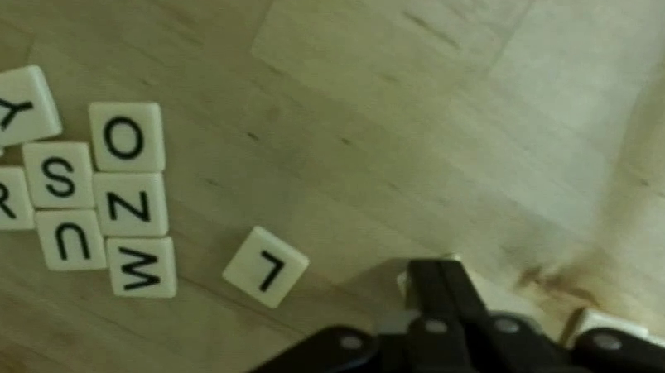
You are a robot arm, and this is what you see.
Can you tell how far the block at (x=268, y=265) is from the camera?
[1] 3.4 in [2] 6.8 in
2
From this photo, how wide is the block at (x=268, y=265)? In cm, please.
1.9 cm
